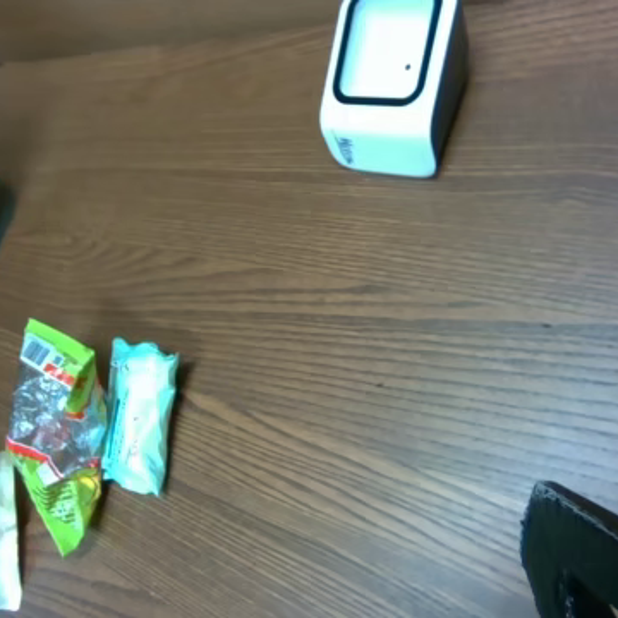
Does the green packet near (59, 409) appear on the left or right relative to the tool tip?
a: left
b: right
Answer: a
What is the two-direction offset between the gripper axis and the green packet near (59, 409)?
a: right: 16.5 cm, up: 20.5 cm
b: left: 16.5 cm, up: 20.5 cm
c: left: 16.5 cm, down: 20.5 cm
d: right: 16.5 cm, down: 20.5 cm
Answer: c
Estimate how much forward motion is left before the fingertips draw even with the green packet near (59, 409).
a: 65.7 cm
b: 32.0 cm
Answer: b
